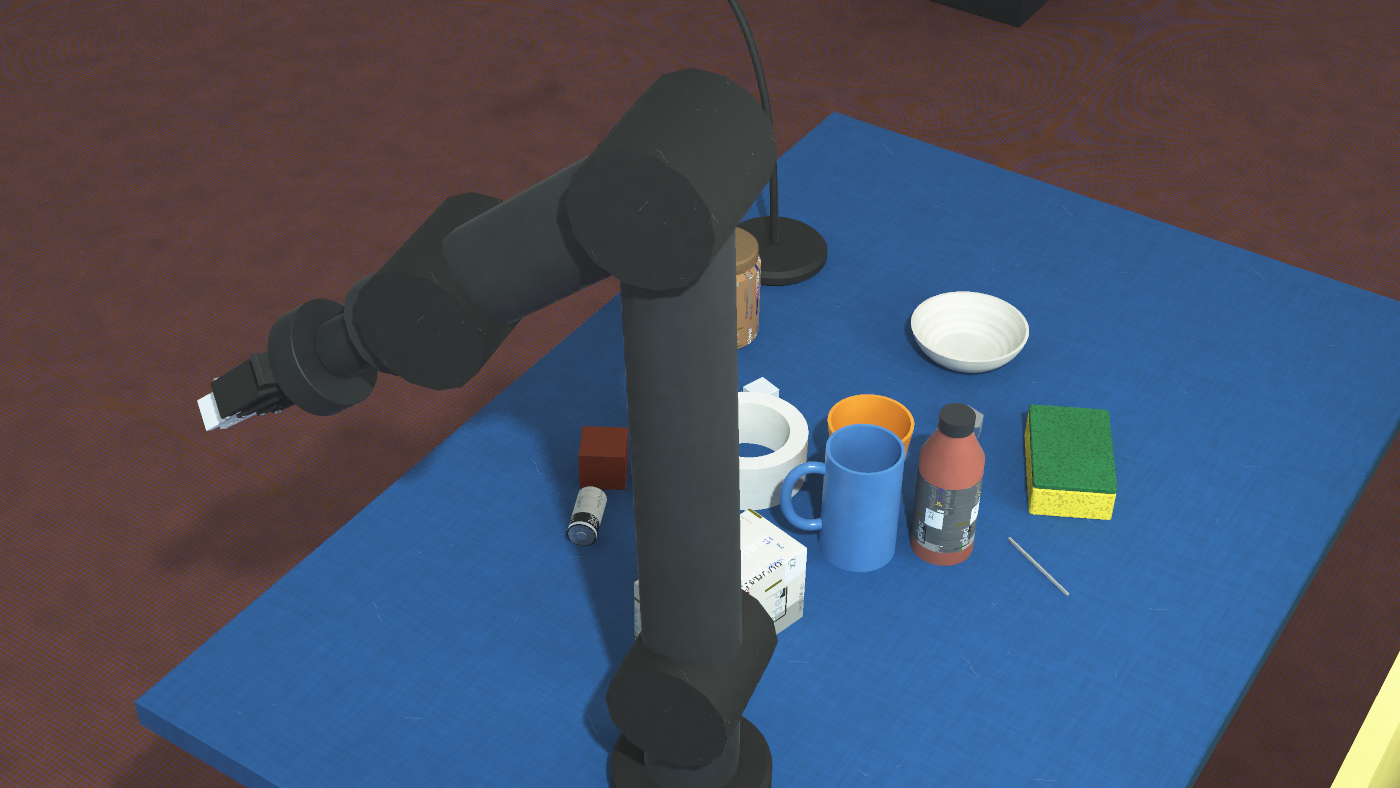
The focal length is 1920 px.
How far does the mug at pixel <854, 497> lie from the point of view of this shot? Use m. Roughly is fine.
1.6 meters.
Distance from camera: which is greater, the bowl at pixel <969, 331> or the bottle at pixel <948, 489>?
The bowl.
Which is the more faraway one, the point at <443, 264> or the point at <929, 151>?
The point at <929, 151>.
